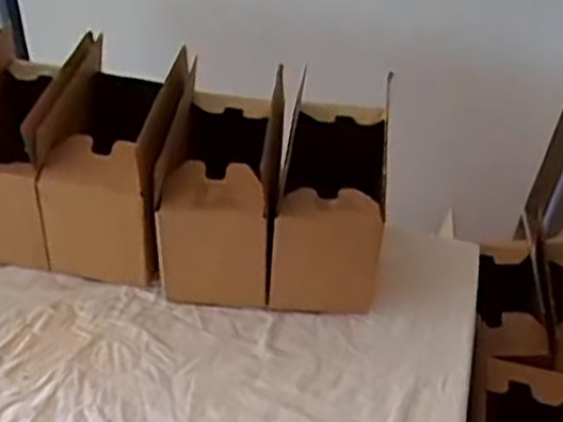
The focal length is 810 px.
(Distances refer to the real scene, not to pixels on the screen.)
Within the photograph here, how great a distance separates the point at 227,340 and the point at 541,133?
594mm

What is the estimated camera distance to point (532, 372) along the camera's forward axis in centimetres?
92.3

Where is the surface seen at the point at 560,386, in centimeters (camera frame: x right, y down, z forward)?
(31.1, 19.6, 90.6)

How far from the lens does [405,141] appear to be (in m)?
1.220

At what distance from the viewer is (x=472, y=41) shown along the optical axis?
3.324 feet

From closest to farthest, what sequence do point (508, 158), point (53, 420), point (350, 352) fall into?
point (53, 420) < point (350, 352) < point (508, 158)

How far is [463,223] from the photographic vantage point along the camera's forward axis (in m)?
1.326

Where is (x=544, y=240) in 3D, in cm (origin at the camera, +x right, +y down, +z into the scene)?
(36.1, 4.1, 112.4)

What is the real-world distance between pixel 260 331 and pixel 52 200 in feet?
0.818

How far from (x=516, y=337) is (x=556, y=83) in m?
0.343

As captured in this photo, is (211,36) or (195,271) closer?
(195,271)

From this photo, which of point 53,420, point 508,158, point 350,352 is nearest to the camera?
point 53,420

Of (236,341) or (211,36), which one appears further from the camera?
(211,36)

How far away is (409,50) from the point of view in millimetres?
1044

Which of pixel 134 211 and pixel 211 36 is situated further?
pixel 211 36

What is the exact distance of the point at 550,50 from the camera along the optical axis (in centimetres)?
101.8

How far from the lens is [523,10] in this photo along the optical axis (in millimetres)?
904

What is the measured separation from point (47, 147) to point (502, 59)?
0.575 m

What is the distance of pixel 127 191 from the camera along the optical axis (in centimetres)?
78.3

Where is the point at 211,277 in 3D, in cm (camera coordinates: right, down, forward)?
(-7.2, 6.9, 83.6)

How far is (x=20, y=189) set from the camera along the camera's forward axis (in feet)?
2.679

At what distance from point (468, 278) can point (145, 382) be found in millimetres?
386

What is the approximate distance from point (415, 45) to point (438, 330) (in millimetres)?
386
